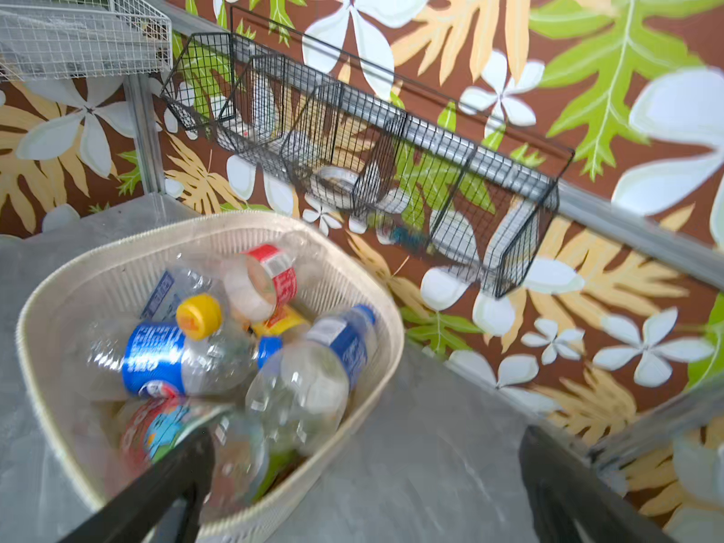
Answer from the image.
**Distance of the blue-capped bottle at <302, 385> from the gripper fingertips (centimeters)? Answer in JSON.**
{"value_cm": 10.6}

